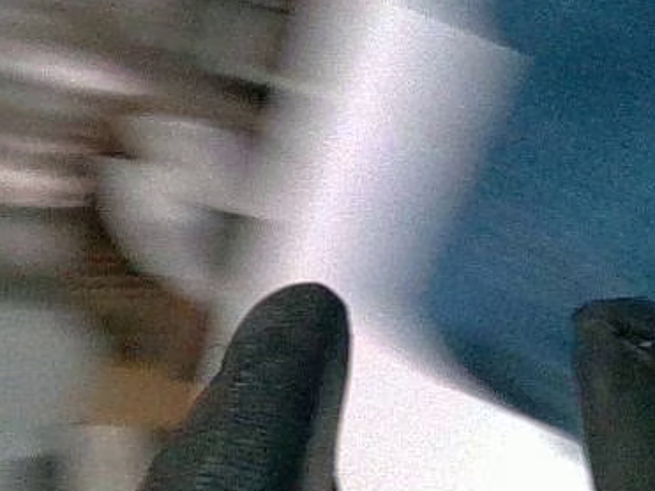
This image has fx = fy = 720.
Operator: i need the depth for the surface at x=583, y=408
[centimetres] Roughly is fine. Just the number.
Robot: 9
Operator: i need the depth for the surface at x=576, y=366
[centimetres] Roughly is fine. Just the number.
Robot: 9
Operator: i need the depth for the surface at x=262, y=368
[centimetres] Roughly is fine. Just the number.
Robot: 7
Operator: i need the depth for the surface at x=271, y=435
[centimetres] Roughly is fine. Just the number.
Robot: 6
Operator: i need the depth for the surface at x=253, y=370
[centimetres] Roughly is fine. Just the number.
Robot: 7
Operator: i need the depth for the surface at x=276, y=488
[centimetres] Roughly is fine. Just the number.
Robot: 6
